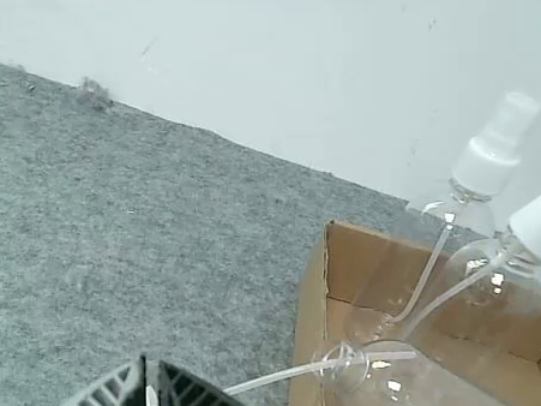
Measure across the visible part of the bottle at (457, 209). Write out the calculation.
Real span ≈ 13.4 cm
Edge pixels: (345, 335), (526, 134)
Span in pixels = sqrt((526 - 345)^2 + (335 - 134)^2) = 270 px
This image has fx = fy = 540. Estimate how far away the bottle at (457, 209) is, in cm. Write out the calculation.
Depth = focal length * real span / span in pixels = 540 * 13.4 / 270 = 26.8 cm
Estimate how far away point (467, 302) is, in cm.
23.9
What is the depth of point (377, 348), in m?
0.292
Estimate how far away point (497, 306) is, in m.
0.235
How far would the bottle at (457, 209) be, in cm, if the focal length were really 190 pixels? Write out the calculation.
Depth = focal length * real span / span in pixels = 190 * 13.4 / 270 = 9.4 cm
